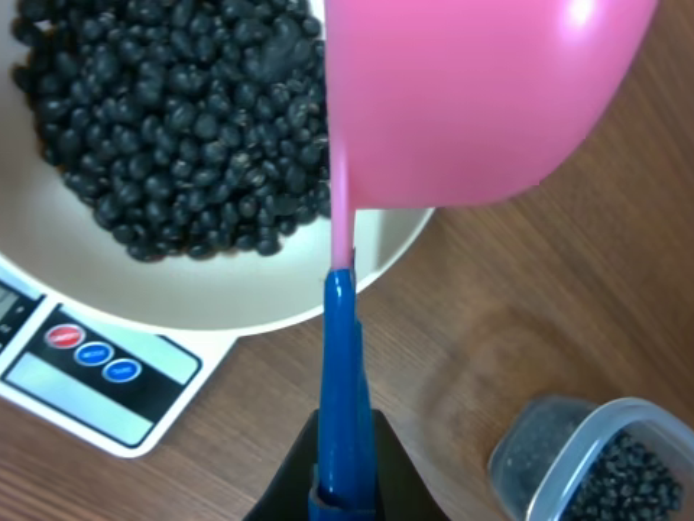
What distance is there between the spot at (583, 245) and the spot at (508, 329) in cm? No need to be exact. I get 8 cm.
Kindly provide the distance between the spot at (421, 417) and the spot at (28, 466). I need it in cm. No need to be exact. It's about 21 cm.
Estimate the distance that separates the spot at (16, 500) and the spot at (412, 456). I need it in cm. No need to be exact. 21 cm
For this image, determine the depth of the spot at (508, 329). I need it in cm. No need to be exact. 31 cm or so.
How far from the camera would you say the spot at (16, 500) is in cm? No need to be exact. Maybe 23 cm.
